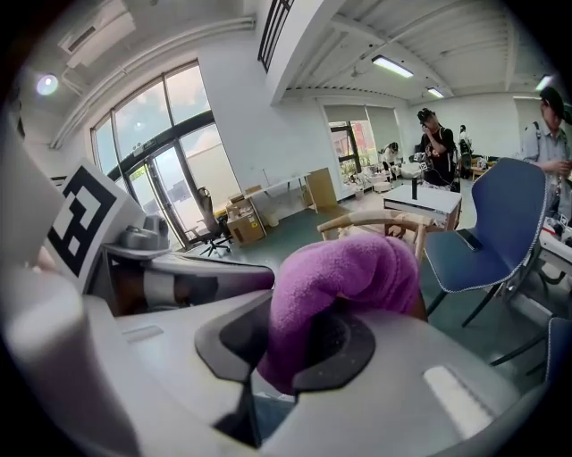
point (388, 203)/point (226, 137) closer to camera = Point (388, 203)
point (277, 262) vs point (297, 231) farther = Point (297, 231)
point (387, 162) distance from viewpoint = 9.8 ft
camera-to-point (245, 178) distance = 8.3 ft
